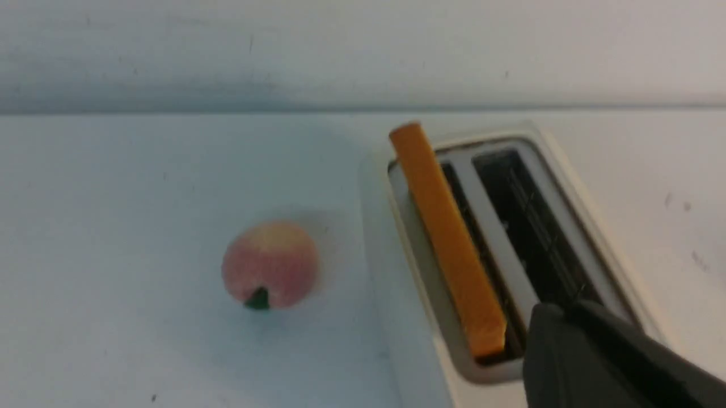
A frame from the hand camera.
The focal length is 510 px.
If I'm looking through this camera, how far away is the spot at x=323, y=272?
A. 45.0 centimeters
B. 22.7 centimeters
A.
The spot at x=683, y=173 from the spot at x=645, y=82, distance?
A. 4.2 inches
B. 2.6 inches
A.
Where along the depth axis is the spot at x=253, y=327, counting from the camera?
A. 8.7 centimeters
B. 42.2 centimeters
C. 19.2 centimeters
B.
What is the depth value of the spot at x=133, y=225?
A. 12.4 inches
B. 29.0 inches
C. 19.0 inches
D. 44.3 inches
C.
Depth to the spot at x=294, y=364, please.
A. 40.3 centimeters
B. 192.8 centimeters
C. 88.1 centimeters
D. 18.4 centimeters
A.
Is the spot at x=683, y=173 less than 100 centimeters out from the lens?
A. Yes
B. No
A.
